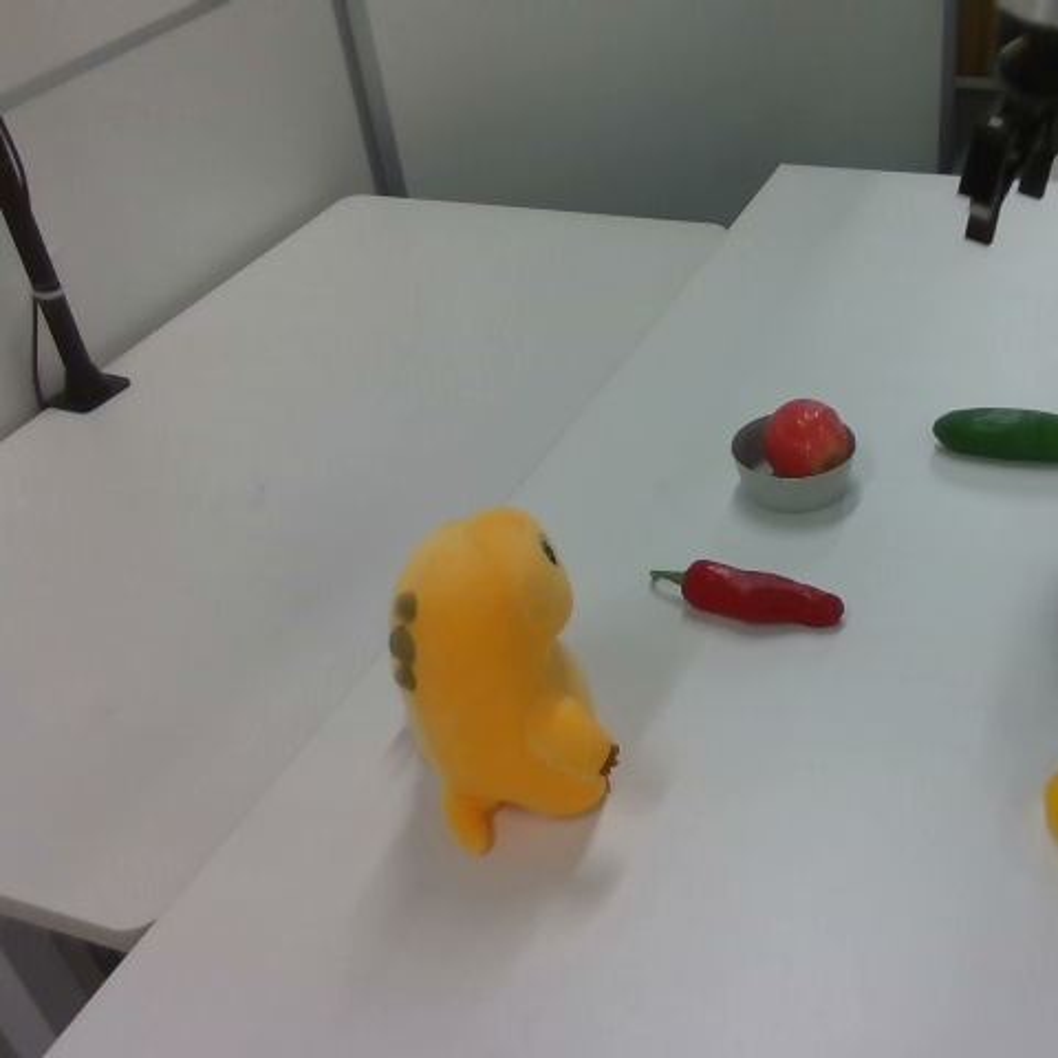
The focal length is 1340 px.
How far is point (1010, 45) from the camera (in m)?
0.942
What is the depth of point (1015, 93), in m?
0.957
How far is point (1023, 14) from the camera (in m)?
0.916
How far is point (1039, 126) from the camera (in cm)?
98.1
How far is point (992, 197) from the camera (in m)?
0.977
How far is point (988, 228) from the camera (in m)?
1.017
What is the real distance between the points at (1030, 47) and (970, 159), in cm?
8.4
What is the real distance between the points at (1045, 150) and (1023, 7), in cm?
16.4
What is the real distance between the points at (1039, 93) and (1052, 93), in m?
0.009
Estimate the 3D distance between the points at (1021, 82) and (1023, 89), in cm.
0.5
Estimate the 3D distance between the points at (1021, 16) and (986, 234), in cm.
15.9
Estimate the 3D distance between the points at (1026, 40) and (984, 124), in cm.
6.1
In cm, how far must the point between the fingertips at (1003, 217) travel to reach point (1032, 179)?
4.6
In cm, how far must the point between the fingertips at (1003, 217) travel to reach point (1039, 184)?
4.6
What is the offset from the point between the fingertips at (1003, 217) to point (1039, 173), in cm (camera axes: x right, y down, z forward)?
3.0, -3.7, 1.0
